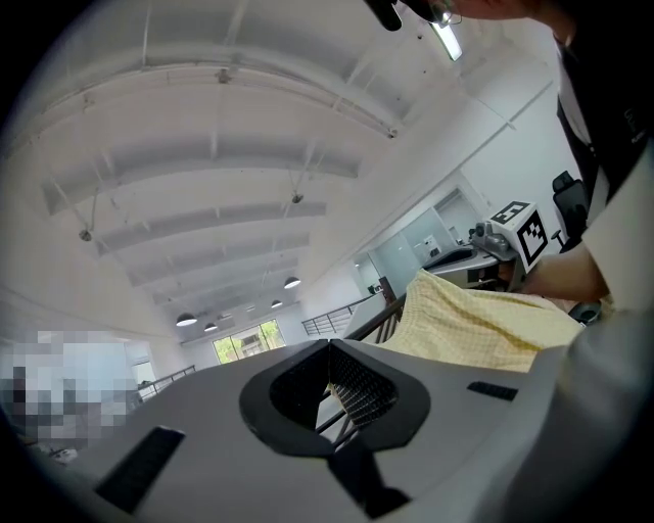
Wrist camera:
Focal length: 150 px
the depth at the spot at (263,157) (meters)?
Somewhere near 2.169 m.
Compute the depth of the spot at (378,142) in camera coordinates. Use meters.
The camera is 2.689 m from the spot at (378,142).
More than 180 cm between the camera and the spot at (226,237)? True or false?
true
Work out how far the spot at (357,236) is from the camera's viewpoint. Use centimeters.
I'd say 390.9 cm.
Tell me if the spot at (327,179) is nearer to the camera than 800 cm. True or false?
true
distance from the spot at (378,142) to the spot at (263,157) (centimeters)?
Just about 235.1 cm.
